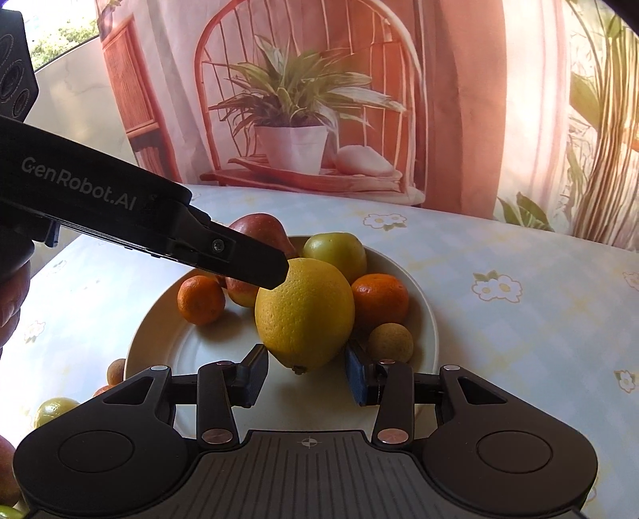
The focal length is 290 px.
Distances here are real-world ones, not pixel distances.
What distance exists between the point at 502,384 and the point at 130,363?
234 mm

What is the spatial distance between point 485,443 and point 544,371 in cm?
14.8

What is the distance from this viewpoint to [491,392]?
0.225 ft

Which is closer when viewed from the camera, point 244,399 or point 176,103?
point 244,399

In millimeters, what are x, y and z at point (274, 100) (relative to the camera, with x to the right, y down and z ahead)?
(-50, -284, 412)

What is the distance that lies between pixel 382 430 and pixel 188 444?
1.72 inches

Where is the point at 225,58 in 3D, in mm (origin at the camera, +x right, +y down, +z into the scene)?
(-136, -371, 387)

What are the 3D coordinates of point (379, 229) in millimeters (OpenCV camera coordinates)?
(73, -49, 287)

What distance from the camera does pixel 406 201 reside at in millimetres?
425

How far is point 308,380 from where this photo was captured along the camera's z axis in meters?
0.167

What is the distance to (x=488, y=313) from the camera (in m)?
0.185

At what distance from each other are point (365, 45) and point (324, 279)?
0.343 m

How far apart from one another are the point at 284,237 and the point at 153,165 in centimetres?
63.7

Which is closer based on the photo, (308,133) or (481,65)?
(481,65)

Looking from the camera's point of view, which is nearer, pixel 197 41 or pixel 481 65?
pixel 481 65

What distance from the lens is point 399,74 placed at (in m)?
0.304

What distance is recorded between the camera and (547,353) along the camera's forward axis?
5.82 inches

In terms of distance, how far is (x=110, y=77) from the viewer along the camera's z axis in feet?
1.665

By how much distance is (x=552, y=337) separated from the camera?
6.11 inches

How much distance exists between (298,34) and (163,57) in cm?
31.2

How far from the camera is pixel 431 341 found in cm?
14.9

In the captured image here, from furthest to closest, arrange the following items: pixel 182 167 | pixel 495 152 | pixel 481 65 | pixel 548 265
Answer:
pixel 182 167, pixel 495 152, pixel 481 65, pixel 548 265

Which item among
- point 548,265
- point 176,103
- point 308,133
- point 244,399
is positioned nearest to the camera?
point 244,399
